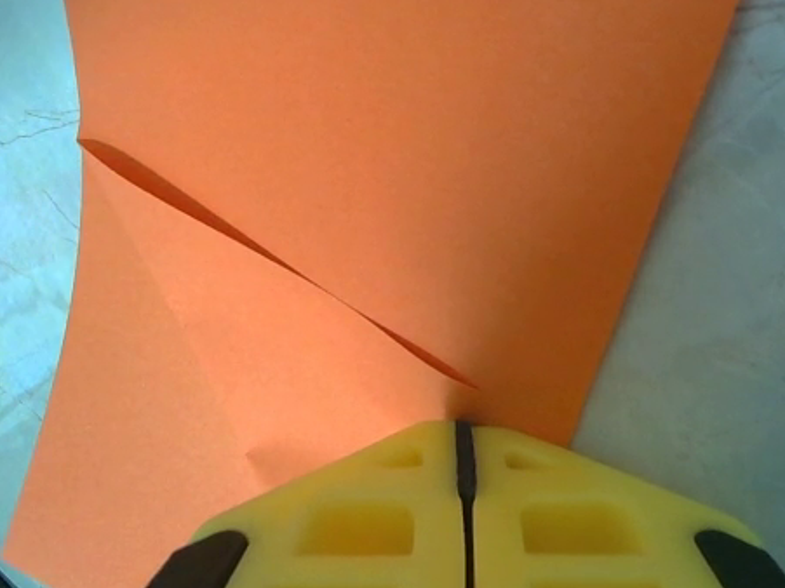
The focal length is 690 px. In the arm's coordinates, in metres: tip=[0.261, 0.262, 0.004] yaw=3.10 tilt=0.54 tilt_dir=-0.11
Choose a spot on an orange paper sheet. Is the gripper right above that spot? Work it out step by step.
Orange paper sheet: at (397, 25)
Spot straight below the gripper: (474, 456)
Offset right in the picture ≈ -0.008 m
Offset up in the picture ≈ 0.058 m
Picture right, in the arm's axes = (cos(yaw), sin(yaw)) = (cos(3.10), sin(3.10)) = (-0.999, 0.042)
Picture up, in the arm's axes = (-sin(yaw), cos(yaw)) = (-0.042, -0.999)
Move = offset right · picture right + offset up · picture up = -0.008 · (-0.999, 0.042) + 0.058 · (-0.042, -0.999) = (0.006, -0.058) m
New position = tip + move = (0.261, 0.262) + (0.006, -0.058) = (0.267, 0.204) m
Length of the move = √(0.006² + (-0.058)²) = 0.058 m
Lined up (within 0.02 m)? 0.058 ≥ 0.02, so no
